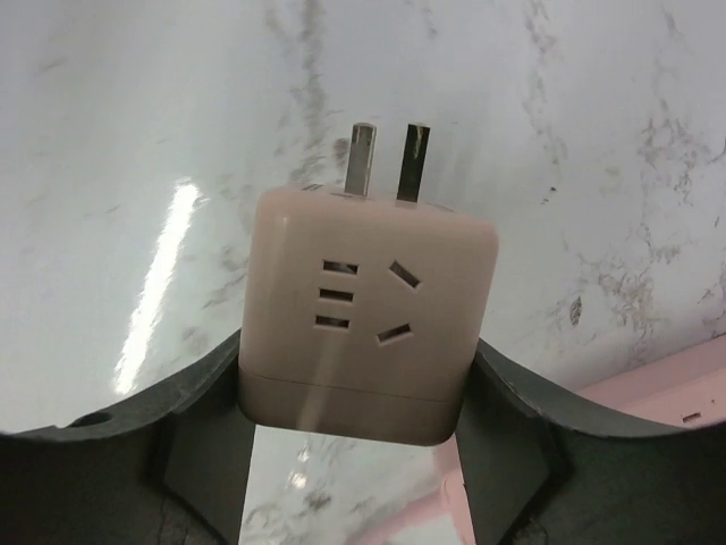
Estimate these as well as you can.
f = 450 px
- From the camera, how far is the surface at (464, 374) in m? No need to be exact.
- 0.11 m.
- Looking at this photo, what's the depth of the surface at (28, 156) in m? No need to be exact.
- 0.19 m.
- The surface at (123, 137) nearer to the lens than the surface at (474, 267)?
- Nope.
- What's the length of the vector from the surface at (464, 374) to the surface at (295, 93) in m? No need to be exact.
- 0.14 m.
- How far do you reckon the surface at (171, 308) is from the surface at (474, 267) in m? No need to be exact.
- 0.15 m.
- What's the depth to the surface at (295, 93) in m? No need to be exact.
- 0.19 m.
